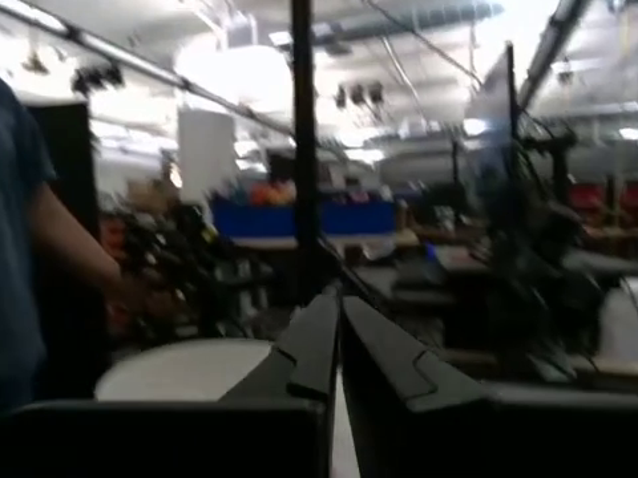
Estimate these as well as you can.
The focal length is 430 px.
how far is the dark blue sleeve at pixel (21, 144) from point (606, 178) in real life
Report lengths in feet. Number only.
17.4
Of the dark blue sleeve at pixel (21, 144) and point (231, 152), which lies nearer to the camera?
dark blue sleeve at pixel (21, 144)
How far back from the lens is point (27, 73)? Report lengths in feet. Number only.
9.4
